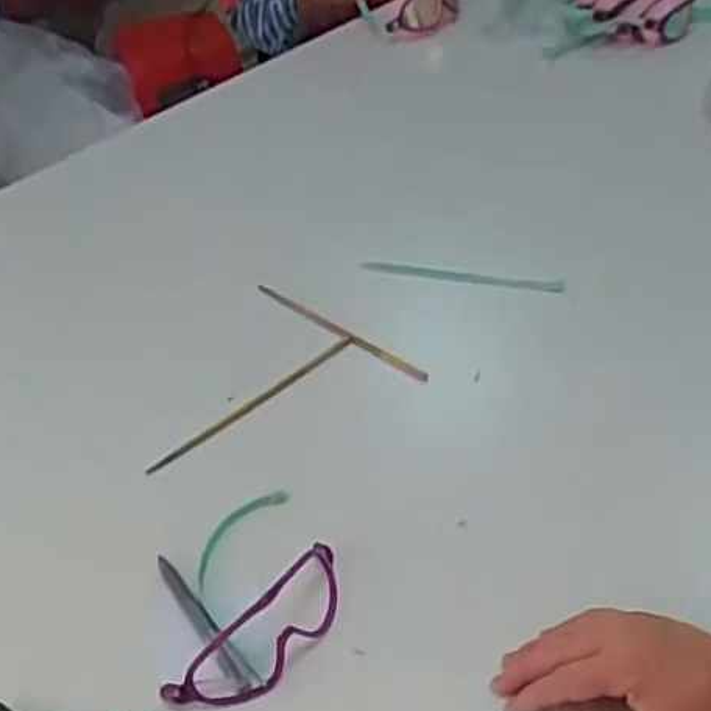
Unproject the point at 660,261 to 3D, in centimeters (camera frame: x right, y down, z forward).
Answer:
(41.4, -12.7, 127.3)

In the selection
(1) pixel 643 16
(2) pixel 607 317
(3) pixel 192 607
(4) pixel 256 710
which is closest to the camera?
(4) pixel 256 710

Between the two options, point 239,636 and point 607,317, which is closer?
point 239,636

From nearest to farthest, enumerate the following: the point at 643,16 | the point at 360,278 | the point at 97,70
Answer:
the point at 360,278 < the point at 643,16 < the point at 97,70

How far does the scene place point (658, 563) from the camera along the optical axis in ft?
4.161

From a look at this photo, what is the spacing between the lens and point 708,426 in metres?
1.212

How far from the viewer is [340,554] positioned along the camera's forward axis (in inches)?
26.73

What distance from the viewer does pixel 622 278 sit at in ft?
4.200

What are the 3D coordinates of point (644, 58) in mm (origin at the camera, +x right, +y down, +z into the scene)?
(403, -412, 1331)

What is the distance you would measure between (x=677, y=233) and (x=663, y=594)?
1.638ft

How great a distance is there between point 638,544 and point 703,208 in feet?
1.496

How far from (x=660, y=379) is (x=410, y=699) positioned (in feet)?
2.359

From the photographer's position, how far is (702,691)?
1.742ft

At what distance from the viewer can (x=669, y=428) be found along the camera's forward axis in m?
1.212

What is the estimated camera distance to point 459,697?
60.5 cm

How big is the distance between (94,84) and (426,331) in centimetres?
149.6

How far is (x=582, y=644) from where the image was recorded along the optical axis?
1.853 ft

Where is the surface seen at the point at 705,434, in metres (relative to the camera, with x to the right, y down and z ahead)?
(0.463, 0.104, 1.219)

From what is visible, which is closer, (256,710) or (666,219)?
(256,710)

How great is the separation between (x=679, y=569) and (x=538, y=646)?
783mm

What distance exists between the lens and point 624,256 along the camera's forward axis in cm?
129.6

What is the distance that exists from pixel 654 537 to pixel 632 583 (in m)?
0.073

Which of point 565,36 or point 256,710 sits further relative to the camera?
point 565,36
